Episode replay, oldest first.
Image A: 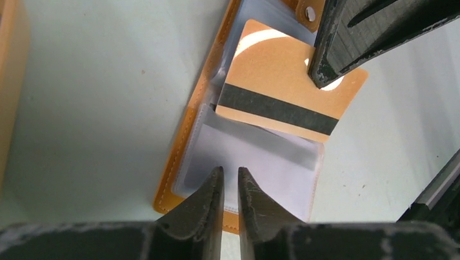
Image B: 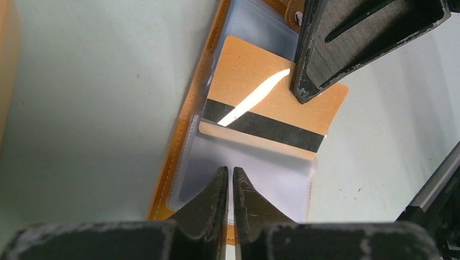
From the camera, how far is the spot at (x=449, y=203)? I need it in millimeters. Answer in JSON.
{"estimate_mm": 296}

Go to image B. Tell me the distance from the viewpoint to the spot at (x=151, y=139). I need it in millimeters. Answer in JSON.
{"estimate_mm": 143}

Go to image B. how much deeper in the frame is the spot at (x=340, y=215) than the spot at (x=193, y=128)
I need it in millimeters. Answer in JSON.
{"estimate_mm": 68}

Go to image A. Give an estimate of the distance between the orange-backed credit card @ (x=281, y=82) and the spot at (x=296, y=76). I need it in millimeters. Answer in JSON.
{"estimate_mm": 10}

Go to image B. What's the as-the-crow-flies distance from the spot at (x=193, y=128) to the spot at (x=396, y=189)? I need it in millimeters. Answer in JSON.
{"estimate_mm": 220}

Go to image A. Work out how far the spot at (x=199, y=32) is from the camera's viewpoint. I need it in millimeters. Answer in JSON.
{"estimate_mm": 161}

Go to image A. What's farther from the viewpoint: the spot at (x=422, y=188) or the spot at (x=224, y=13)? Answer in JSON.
{"estimate": "spot at (x=422, y=188)"}

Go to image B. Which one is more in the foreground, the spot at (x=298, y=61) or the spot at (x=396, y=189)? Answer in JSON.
{"estimate": "spot at (x=298, y=61)"}

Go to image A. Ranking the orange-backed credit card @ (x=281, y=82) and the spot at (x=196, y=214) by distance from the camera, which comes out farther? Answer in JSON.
{"estimate": "orange-backed credit card @ (x=281, y=82)"}

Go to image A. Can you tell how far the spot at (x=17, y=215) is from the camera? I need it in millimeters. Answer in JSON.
{"estimate_mm": 115}

